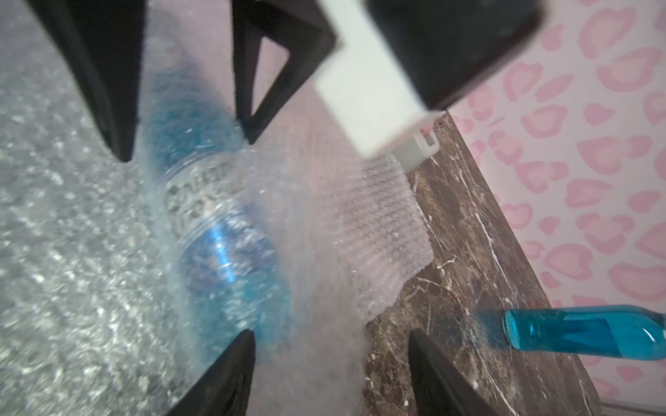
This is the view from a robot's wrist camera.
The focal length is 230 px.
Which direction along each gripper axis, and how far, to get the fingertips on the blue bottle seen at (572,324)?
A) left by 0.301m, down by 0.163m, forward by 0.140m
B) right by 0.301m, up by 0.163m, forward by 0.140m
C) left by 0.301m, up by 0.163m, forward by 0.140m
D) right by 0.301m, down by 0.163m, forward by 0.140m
D)
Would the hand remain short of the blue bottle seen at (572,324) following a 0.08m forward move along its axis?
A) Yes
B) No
A)
